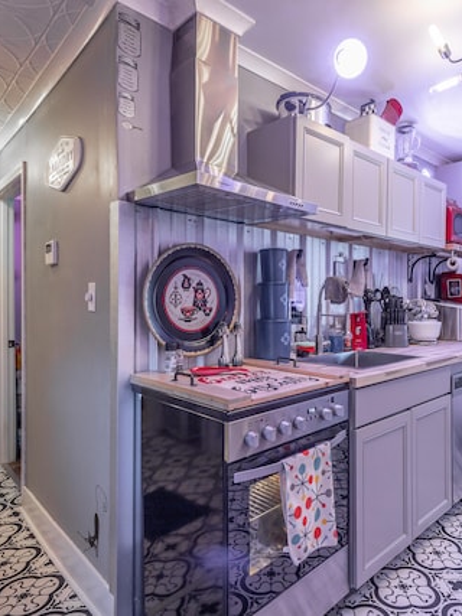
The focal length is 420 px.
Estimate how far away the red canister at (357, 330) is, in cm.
268.0
